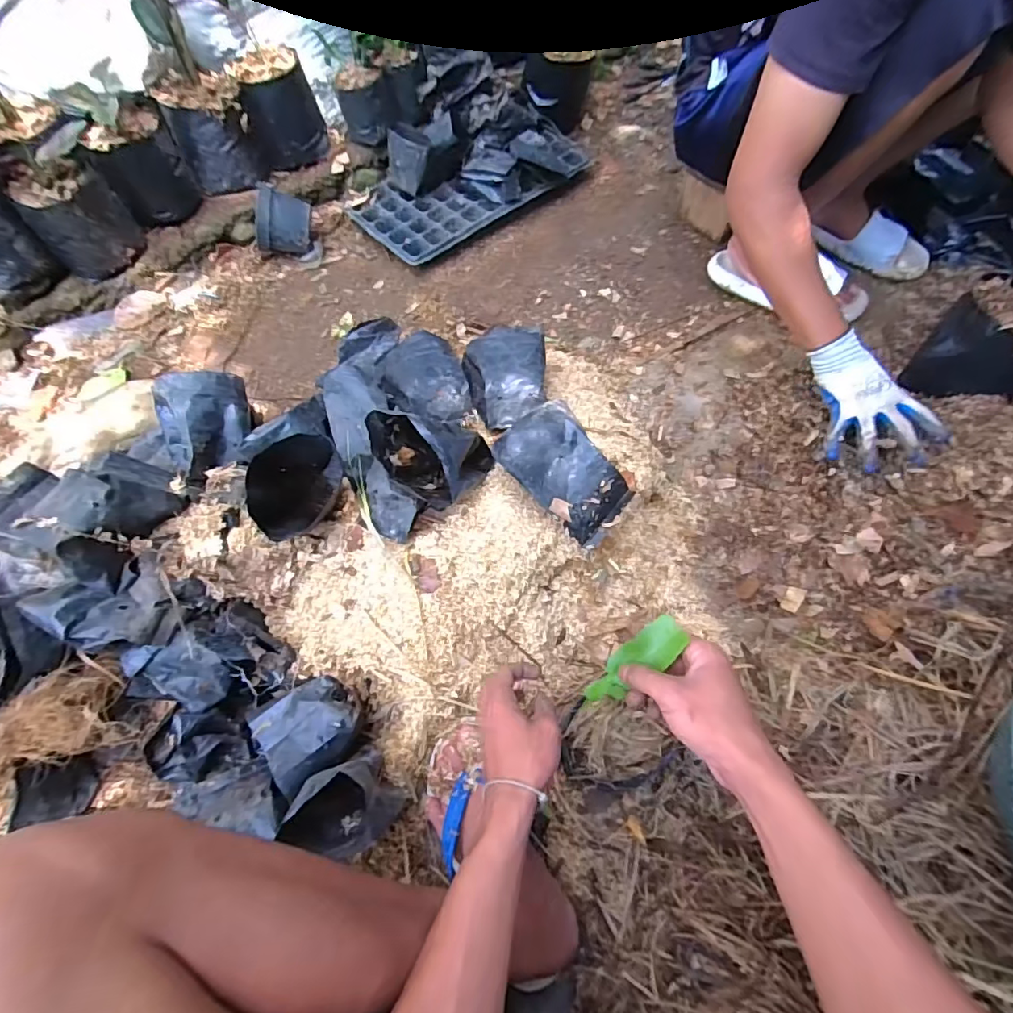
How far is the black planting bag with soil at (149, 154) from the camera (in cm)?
104.7
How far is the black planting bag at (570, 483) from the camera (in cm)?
62.9
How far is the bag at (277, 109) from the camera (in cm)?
112.7
